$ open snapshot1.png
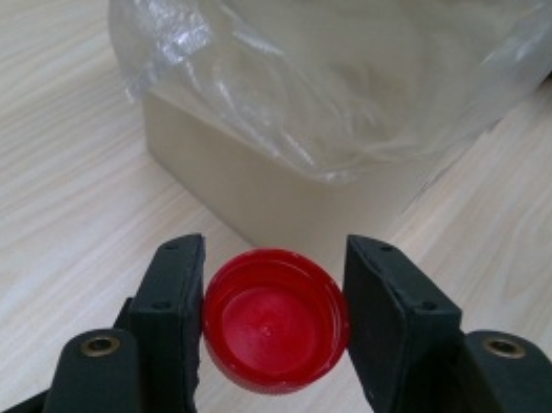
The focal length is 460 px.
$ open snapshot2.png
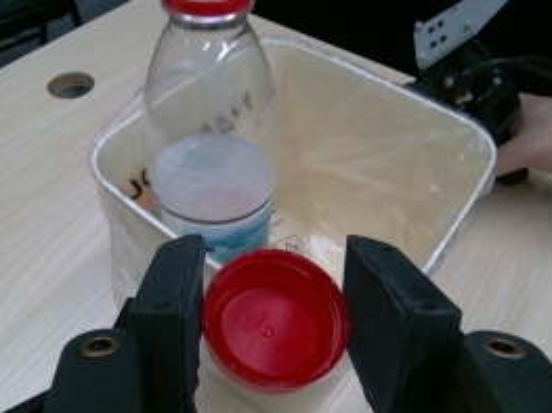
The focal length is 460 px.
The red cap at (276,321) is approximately 28 millimetres in width.
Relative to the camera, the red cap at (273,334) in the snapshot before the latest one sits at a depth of 89 millimetres.
